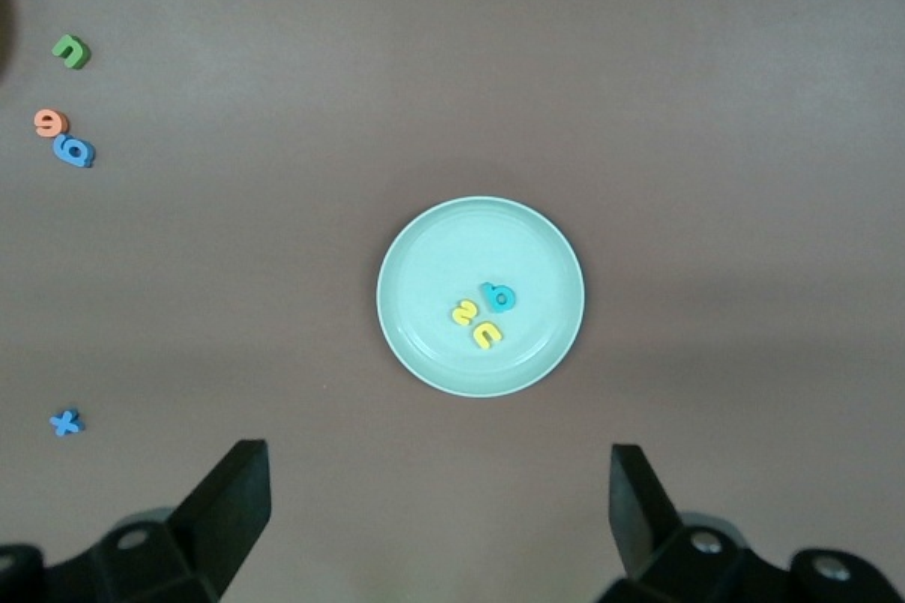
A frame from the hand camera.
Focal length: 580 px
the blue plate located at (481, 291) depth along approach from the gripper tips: 40.8cm
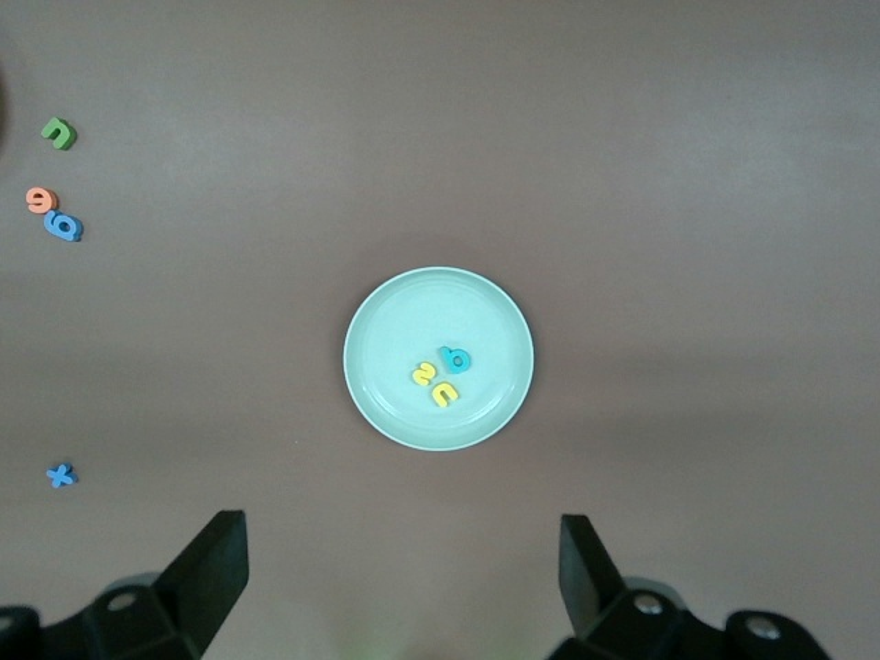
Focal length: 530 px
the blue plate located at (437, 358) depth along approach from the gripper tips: 41.3cm
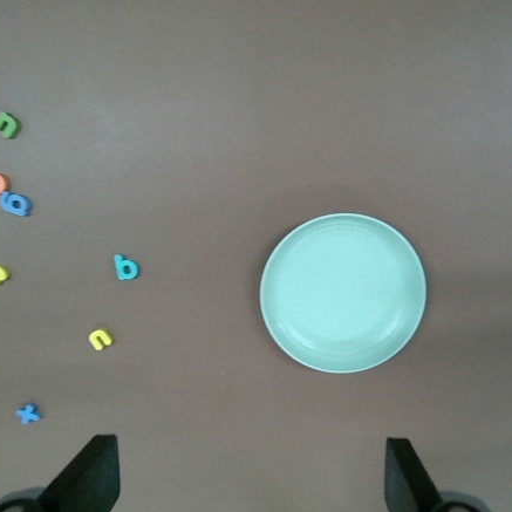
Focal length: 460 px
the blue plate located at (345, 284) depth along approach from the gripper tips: 40.3cm
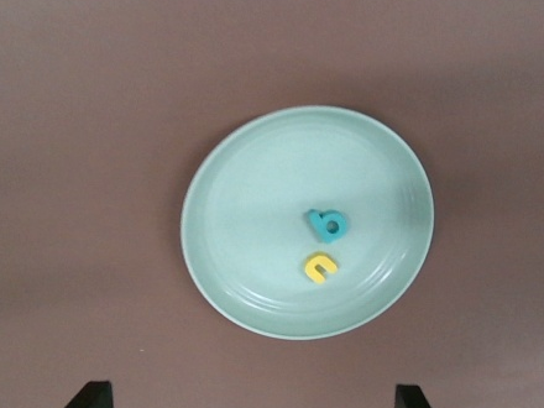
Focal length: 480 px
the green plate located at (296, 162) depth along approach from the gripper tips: 21.7cm
